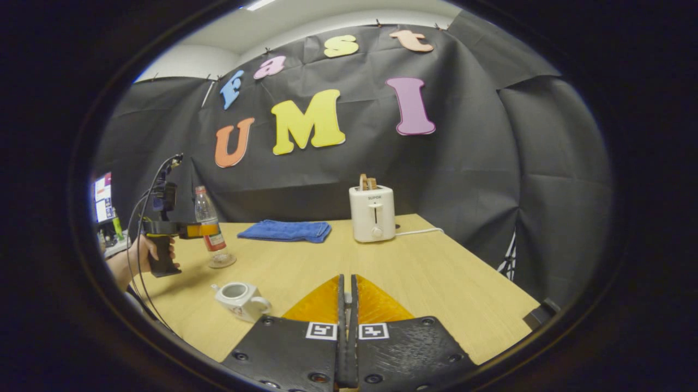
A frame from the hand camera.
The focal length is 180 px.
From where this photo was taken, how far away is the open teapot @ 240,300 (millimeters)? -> The depth is 150 millimeters.
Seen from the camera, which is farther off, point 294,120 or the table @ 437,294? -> That would be point 294,120.
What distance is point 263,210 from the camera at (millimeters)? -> The depth is 773 millimeters.
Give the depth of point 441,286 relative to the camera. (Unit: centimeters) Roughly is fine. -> 23 centimeters or so.
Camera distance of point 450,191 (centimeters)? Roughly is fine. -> Around 60 centimeters.
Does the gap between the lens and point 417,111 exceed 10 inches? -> Yes.
